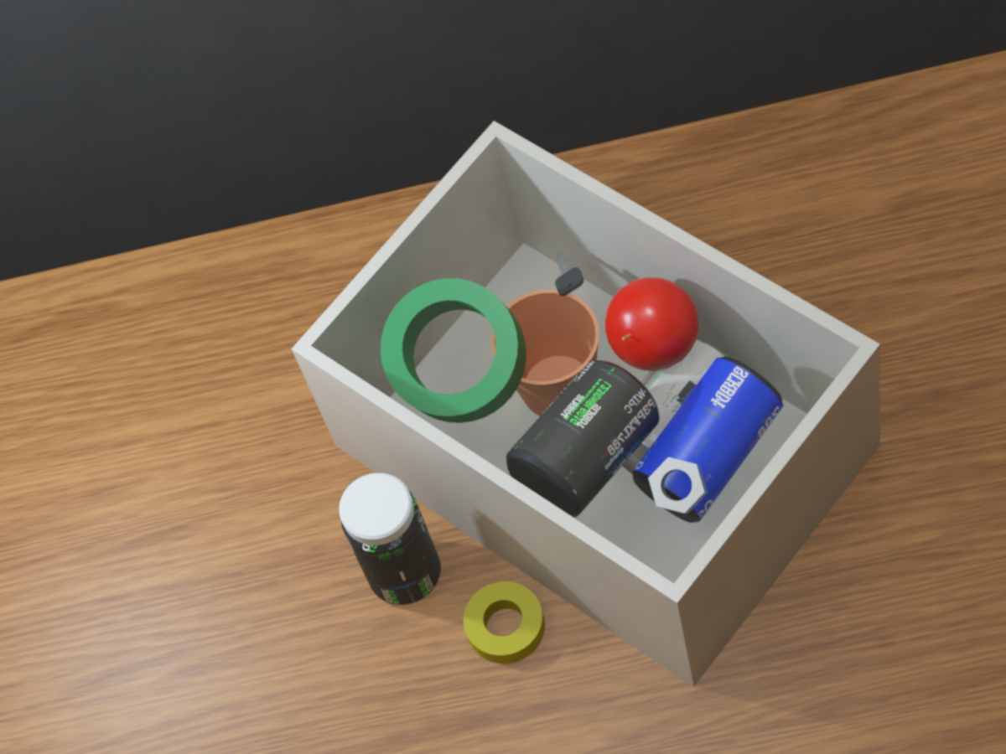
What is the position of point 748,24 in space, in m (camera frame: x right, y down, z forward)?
(0.244, -0.351, 2.314)

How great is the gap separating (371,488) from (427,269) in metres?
0.22

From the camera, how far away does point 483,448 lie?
1.96 meters

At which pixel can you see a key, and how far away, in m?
(567,277), 1.928 m

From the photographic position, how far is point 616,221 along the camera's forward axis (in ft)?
6.19

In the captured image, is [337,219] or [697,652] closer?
[697,652]

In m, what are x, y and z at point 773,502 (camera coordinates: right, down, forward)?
(0.204, 0.095, 1.756)

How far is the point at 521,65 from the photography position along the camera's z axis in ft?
7.57

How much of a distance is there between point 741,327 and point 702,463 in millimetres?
140

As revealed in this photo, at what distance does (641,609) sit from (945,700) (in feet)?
0.83

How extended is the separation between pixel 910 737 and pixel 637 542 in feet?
0.89

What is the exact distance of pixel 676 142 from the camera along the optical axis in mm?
2088

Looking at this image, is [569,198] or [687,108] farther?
[687,108]

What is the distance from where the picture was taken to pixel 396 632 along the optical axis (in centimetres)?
189.7

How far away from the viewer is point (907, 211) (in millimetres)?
2019

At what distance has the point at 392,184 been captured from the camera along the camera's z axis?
244.4 centimetres

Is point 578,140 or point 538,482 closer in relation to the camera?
point 538,482

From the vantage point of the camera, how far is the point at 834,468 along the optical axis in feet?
6.05
